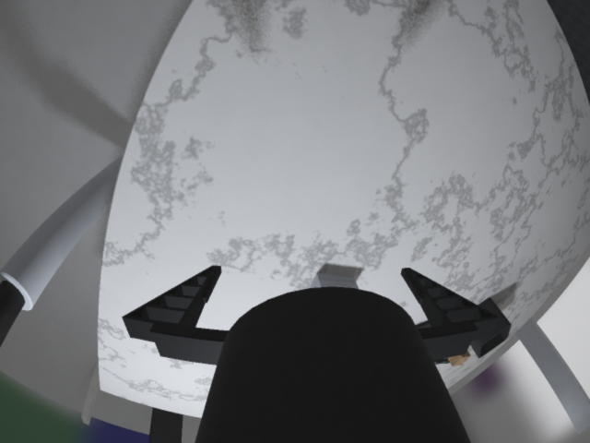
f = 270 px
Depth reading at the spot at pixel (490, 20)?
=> 19.4 cm.
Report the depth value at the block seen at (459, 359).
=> 53.3 cm.
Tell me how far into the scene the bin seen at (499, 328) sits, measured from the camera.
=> 40.9 cm.
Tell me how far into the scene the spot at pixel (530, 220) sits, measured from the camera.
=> 37.1 cm.
